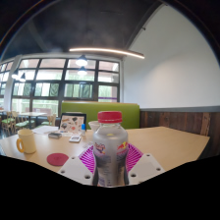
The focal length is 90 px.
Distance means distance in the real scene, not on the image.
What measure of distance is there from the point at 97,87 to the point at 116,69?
41.65 inches

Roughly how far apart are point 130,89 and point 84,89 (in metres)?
1.59

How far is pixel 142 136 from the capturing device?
1.805 feet

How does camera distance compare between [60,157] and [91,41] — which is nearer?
[60,157]

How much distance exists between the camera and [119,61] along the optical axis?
3022 millimetres

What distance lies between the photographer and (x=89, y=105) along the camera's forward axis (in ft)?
4.03

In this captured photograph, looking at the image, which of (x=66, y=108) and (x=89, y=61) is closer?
(x=66, y=108)

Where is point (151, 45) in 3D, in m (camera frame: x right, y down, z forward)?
(0.831, -1.288, 1.196)

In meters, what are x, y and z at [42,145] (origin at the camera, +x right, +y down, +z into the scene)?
(-0.319, 0.171, 0.275)

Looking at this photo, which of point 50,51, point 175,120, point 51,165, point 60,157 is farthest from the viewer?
point 50,51

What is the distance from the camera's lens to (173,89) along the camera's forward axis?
90.9 centimetres

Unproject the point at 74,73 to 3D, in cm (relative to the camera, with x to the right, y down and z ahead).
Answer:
(-132.6, -132.5, 272.9)

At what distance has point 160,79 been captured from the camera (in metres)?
1.16

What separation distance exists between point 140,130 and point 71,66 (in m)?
3.19

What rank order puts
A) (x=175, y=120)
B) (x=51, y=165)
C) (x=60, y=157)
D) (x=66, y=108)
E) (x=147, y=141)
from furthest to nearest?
(x=66, y=108)
(x=175, y=120)
(x=147, y=141)
(x=60, y=157)
(x=51, y=165)

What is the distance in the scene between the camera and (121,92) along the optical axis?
9.933ft

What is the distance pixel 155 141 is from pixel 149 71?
4.796ft

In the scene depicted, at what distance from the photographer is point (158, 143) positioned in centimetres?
38.2

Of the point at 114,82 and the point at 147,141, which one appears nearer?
the point at 147,141

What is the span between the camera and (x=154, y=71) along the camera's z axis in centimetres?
127.7

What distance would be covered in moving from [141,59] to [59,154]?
2.15m

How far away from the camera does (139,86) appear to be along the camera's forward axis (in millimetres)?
1870

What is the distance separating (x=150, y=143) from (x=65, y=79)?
315.5 centimetres
